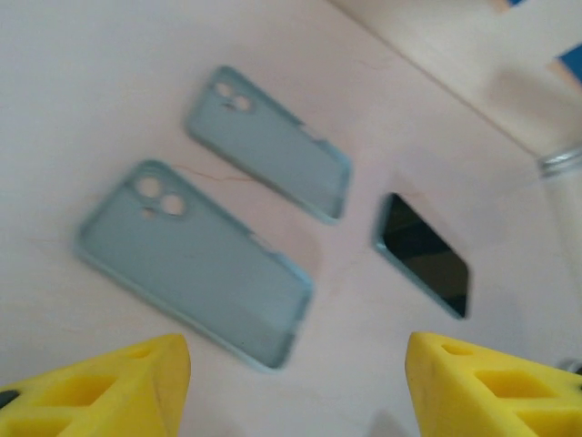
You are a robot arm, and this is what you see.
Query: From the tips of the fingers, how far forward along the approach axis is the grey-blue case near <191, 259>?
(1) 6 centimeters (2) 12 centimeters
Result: 2
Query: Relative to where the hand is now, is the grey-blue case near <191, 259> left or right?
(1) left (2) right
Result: 1
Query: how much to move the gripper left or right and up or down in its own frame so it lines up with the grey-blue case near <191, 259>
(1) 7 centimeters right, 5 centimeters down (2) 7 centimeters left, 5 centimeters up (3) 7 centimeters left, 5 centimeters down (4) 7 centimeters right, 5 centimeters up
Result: 3
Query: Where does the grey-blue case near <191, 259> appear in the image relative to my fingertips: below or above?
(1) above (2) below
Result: 1
